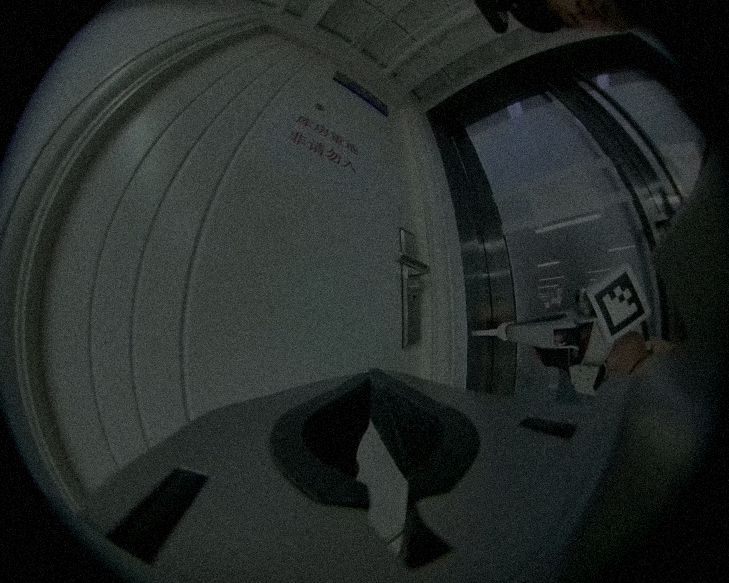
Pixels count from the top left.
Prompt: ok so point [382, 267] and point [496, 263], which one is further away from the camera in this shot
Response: Point [496, 263]

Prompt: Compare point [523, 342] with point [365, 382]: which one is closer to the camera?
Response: Point [365, 382]

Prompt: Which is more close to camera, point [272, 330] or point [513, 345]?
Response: Point [272, 330]

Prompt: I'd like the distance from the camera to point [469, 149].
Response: Roughly 854mm

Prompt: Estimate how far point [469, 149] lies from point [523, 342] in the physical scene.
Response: Roughly 1294mm

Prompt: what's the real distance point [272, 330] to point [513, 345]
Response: Roughly 881mm

